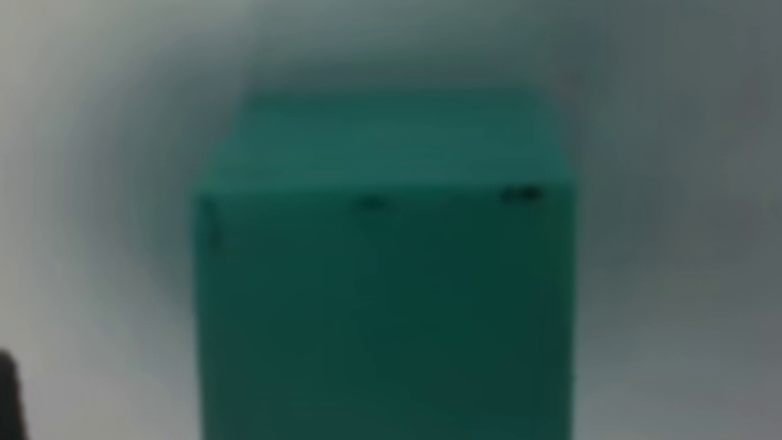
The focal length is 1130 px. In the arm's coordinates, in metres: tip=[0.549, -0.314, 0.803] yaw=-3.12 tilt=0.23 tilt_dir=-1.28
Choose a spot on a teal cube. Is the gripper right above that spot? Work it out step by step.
Teal cube: at (387, 303)
Going straight down, the gripper lands at: (395, 390)
Error right in the image ≈ -0.001 m
Error up in the image ≈ 0.012 m
Image right, in the arm's axes = (cos(yaw), sin(yaw)) = (cos(-3.12), sin(-3.12)) = (-1.000, -0.022)
Image up, in the arm's axes = (-sin(yaw), cos(yaw)) = (0.022, -1.000)
Move = error right × image right + error up × image up = -0.001 × (-1.000, -0.022) + 0.012 × (0.022, -1.000) = (0.001, -0.012) m
New position = tip + move = (0.549, -0.314) + (0.001, -0.012) = (0.550, -0.326) m
Length of the move = √(0.001² + (-0.012)²) = 0.012 m
Lined up (within 0.02 m)? 0.012 < 0.02, so yes
